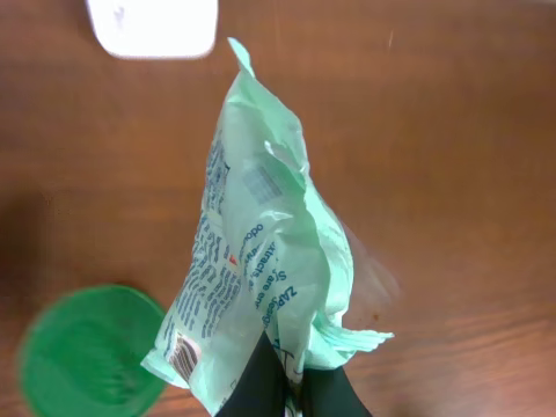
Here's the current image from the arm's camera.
(1) Please report the distance between the lens and the point at (112,79).
[A] 3.1 cm
[B] 14.3 cm
[C] 6.6 cm
[D] 30.7 cm
Solution: D
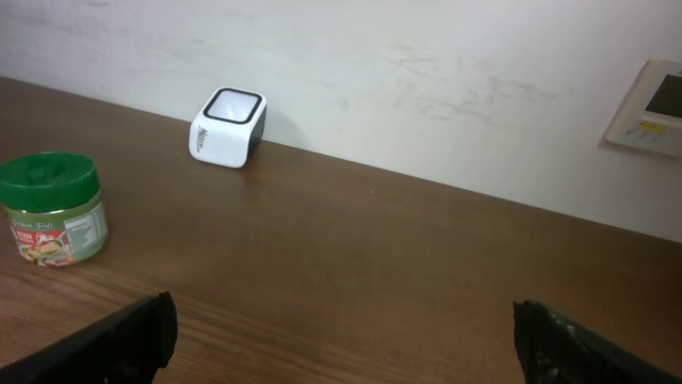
(2) Please report the distance between the lens and the point at (431,307).
[A] 120.8 cm
[B] 65.1 cm
[C] 224.0 cm
[D] 35.1 cm
Solution: D
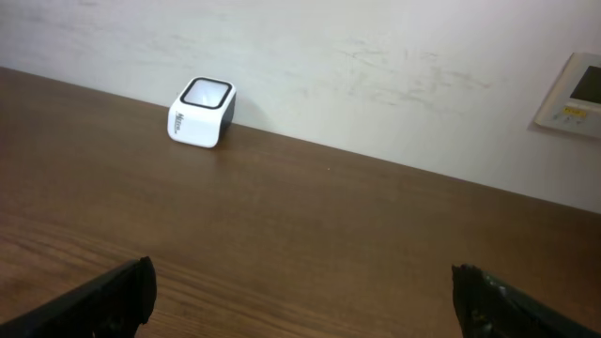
(3) Please report the distance between the lens and the point at (34,17).
[A] 30.1 cm
[B] 62.7 cm
Solution: B
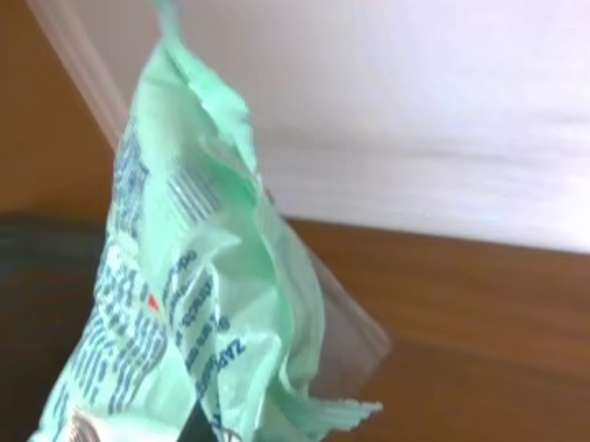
(4) Please report the distance between the lens and the point at (61,63).
[A] 63.2 cm
[B] 38.4 cm
Solution: A
